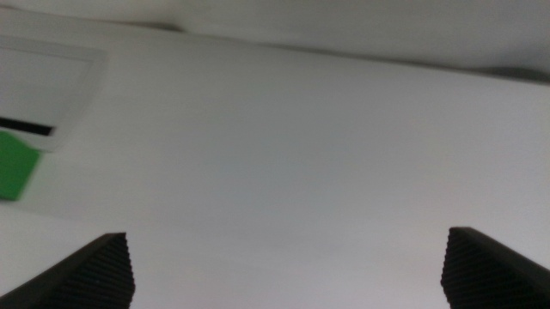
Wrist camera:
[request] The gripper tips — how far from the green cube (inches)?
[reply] 14.4
